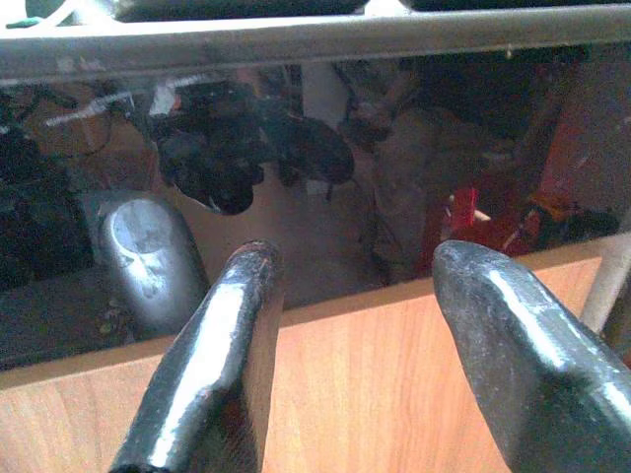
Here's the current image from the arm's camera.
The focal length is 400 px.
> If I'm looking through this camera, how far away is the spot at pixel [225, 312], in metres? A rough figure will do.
0.06 metres
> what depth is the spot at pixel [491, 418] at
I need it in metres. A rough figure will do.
0.07 metres
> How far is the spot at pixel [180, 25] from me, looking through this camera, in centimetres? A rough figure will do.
12 centimetres
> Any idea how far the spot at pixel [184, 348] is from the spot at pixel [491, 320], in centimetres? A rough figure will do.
5 centimetres
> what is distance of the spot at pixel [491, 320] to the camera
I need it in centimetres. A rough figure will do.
7 centimetres
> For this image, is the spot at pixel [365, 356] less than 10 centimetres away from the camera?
No
